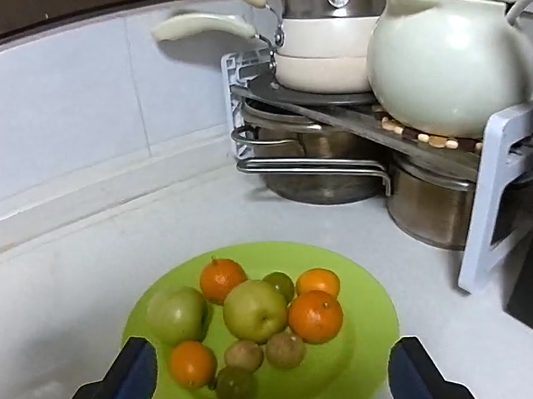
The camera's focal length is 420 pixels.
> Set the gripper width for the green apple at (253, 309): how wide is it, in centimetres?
4.9
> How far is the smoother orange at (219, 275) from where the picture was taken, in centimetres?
34.6
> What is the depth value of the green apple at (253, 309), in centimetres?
30.3
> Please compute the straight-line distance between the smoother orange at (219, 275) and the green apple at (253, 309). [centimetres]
5.6
